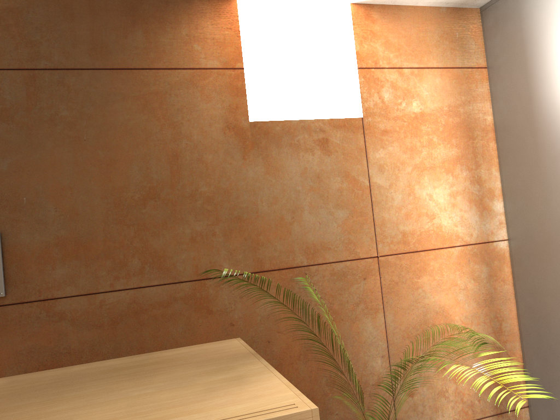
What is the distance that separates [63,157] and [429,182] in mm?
1789

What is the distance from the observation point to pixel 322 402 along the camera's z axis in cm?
232

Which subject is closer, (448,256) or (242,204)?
(242,204)

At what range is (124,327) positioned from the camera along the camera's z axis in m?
2.09

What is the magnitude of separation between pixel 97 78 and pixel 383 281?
1.65 m

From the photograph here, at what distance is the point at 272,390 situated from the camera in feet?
4.74

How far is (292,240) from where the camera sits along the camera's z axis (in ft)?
7.65

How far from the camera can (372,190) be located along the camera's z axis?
2.47m

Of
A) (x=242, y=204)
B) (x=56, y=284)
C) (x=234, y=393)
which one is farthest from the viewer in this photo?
(x=242, y=204)

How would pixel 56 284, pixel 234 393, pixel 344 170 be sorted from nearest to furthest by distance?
pixel 234 393, pixel 56 284, pixel 344 170

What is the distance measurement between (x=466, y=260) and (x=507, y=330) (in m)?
0.46

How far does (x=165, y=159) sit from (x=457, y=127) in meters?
1.57

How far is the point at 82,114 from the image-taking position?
2.10 meters

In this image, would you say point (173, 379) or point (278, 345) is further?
point (278, 345)

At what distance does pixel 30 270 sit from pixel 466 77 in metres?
2.38

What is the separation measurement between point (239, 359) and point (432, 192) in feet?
4.51

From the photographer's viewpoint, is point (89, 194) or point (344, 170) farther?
point (344, 170)

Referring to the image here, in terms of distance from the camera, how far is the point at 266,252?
229cm

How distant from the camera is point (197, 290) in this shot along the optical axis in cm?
219

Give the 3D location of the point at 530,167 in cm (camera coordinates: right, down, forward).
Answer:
(129, -22, 249)

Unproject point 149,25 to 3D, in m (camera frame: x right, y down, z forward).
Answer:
(-0.59, -0.84, 2.21)

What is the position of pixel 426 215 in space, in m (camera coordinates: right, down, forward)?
(0.77, 0.03, 2.55)

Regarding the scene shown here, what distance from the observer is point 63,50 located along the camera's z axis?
82.4 inches
